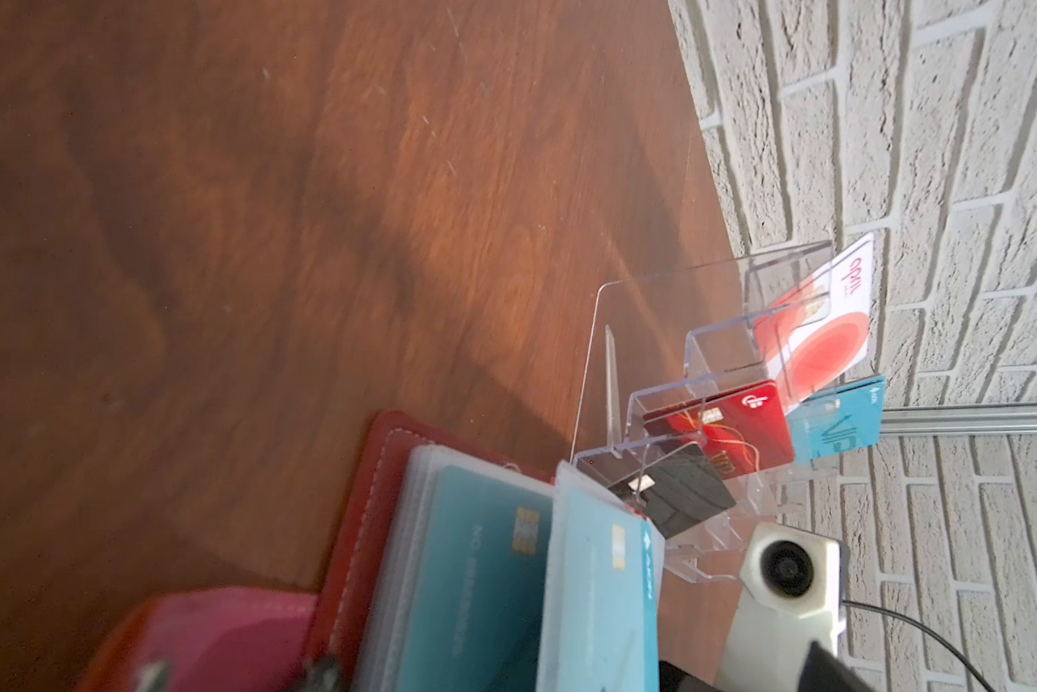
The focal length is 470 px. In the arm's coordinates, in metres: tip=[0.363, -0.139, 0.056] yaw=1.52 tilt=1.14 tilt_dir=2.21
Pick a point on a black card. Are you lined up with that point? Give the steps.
Black card: pixel (682, 493)
Where the gripper would land if lowered vertically: (568, 678)
Offset right in the picture ≈ 0.117 m
Offset up in the picture ≈ 0.032 m
Picture right, in the arm's axes = (cos(yaw), sin(yaw)) = (cos(1.52), sin(1.52)) = (0.051, 0.999)
Picture up, in the arm's axes = (-sin(yaw), cos(yaw)) = (-0.999, 0.051)
Move = offset right × picture right + offset up × picture up = 0.117 × (0.051, 0.999) + 0.032 × (-0.999, 0.051) = (-0.026, 0.119) m
Goal = tip + move = (0.363, -0.139) + (-0.026, 0.119) = (0.337, -0.020) m
Length of the move = √((-0.026)² + 0.119²) = 0.122 m
Lined up (within 0.02 m)? 0.122 ≥ 0.02, so no
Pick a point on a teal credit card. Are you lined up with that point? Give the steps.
Teal credit card: pixel (596, 623)
Where the gripper would land if lowered vertically: (568, 678)
Offset right in the picture ≈ 0.006 m
Offset up in the picture ≈ 0.009 m
Picture right, in the arm's axes = (cos(yaw), sin(yaw)) = (cos(1.52), sin(1.52)) = (0.051, 0.999)
Picture up, in the arm's axes = (-sin(yaw), cos(yaw)) = (-0.999, 0.051)
Move = offset right × picture right + offset up × picture up = 0.006 × (0.051, 0.999) + 0.009 × (-0.999, 0.051) = (-0.009, 0.006) m
Goal = tip + move = (0.363, -0.139) + (-0.009, 0.006) = (0.354, -0.133) m
Length of the move = √((-0.009)² + 0.006²) = 0.011 m
Lined up (within 0.02 m)? 0.011 < 0.02, so yes
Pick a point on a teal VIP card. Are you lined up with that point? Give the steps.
Teal VIP card: pixel (841, 430)
Where the gripper would land if lowered vertically: (568, 678)
Offset right in the picture ≈ 0.257 m
Offset up in the picture ≈ 0.068 m
Picture right, in the arm's axes = (cos(yaw), sin(yaw)) = (cos(1.52), sin(1.52)) = (0.051, 0.999)
Picture up, in the arm's axes = (-sin(yaw), cos(yaw)) = (-0.999, 0.051)
Move = offset right × picture right + offset up × picture up = 0.257 × (0.051, 0.999) + 0.068 × (-0.999, 0.051) = (-0.055, 0.260) m
Goal = tip + move = (0.363, -0.139) + (-0.055, 0.260) = (0.308, 0.121) m
Length of the move = √((-0.055)² + 0.260²) = 0.266 m
Lined up (within 0.02 m)? 0.266 ≥ 0.02, so no
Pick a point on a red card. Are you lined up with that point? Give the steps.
Red card: pixel (748, 421)
Where the gripper would land if lowered vertically: (568, 678)
Offset right in the picture ≈ 0.125 m
Offset up in the picture ≈ 0.061 m
Picture right, in the arm's axes = (cos(yaw), sin(yaw)) = (cos(1.52), sin(1.52)) = (0.051, 0.999)
Picture up, in the arm's axes = (-sin(yaw), cos(yaw)) = (-0.999, 0.051)
Move = offset right × picture right + offset up × picture up = 0.125 × (0.051, 0.999) + 0.061 × (-0.999, 0.051) = (-0.055, 0.128) m
Goal = tip + move = (0.363, -0.139) + (-0.055, 0.128) = (0.308, -0.011) m
Length of the move = √((-0.055)² + 0.128²) = 0.139 m
Lined up (within 0.02 m)? 0.139 ≥ 0.02, so no
